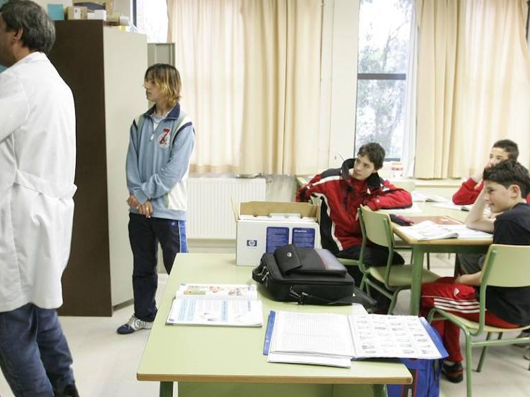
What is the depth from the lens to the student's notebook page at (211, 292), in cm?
167.5
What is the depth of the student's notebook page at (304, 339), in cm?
133.8
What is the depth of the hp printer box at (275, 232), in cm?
194.1
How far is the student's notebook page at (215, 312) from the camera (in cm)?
151.4
